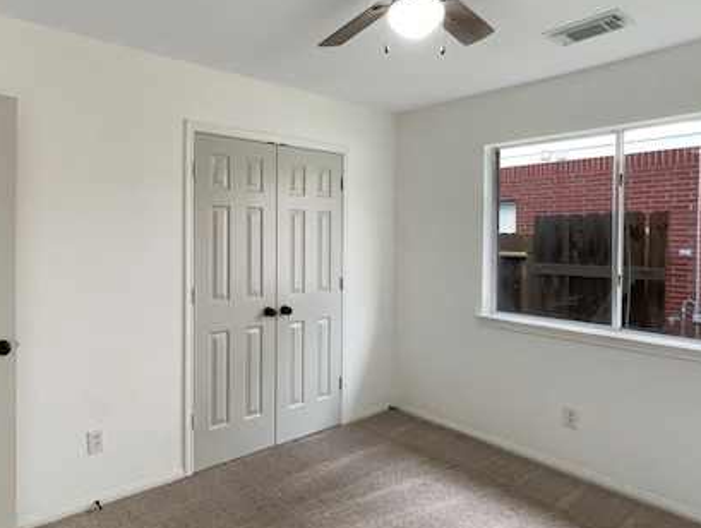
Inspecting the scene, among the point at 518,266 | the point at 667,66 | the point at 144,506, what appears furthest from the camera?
the point at 518,266

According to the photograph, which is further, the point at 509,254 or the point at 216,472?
the point at 509,254

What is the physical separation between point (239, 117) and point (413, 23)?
5.47ft

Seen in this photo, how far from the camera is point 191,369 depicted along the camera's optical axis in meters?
2.87

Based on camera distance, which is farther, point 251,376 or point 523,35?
point 251,376

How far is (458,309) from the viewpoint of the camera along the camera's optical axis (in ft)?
12.7

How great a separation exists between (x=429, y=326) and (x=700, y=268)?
172cm

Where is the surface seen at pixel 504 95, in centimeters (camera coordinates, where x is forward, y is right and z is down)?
(362, 101, -112)

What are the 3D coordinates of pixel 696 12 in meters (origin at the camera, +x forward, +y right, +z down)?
(2.52, 1.50, -1.10)

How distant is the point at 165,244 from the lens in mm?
2772

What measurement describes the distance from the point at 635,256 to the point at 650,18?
129 centimetres

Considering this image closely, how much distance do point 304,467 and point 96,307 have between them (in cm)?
161

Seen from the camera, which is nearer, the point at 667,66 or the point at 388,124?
the point at 667,66

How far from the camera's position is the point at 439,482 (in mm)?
3000

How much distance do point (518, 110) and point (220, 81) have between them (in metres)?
1.96

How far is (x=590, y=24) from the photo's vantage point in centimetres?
259

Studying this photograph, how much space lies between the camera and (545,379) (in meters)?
3.41

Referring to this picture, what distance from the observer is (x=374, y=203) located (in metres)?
4.10

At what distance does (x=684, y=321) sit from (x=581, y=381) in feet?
2.04

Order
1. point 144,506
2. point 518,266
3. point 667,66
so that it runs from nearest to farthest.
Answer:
point 144,506, point 667,66, point 518,266

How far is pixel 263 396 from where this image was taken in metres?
3.29

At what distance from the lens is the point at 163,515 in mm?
2424

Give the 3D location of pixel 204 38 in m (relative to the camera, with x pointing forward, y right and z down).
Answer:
(2.54, -0.76, -1.15)
